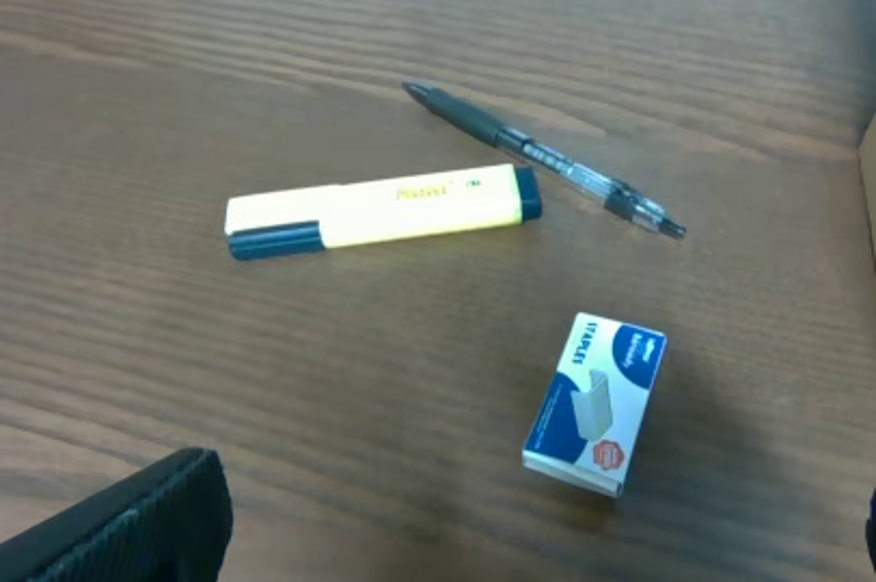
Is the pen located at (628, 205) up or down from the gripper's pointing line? down
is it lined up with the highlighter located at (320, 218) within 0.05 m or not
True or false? false
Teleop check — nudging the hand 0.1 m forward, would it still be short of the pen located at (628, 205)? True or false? true
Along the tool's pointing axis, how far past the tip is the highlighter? 0.164 m
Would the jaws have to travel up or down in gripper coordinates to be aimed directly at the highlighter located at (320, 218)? down
